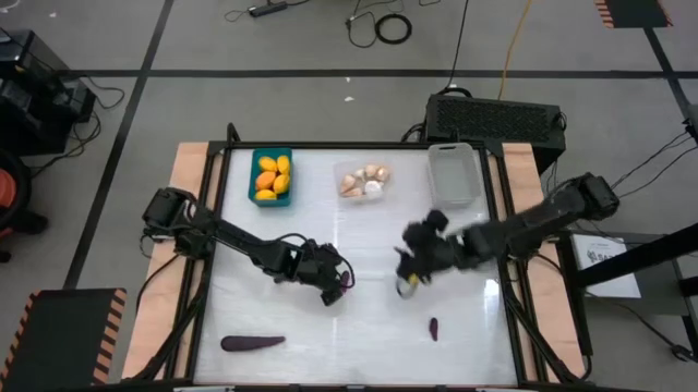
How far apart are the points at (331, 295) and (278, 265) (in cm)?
17.8
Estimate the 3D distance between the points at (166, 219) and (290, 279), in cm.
28.3
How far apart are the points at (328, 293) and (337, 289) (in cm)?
2.5
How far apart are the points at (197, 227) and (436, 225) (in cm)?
52.8
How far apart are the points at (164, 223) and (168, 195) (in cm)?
5.6
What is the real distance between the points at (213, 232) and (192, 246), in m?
0.26
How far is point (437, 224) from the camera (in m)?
0.83
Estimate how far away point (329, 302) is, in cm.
85.8
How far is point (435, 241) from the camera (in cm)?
78.3
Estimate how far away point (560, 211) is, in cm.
64.7
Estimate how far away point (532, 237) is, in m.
0.86
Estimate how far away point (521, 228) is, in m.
0.67
